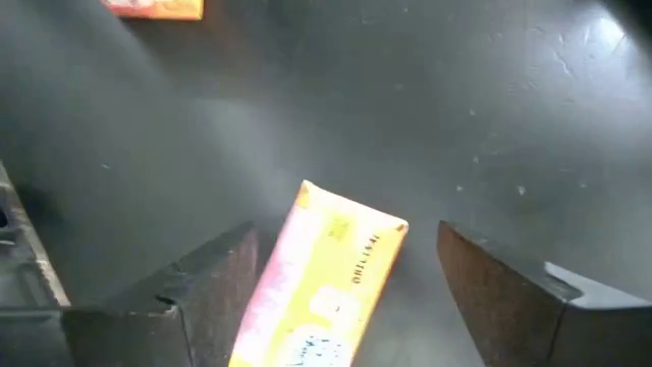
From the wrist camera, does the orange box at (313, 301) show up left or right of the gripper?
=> left
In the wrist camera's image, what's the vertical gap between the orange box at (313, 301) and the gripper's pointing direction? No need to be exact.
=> down: 2cm
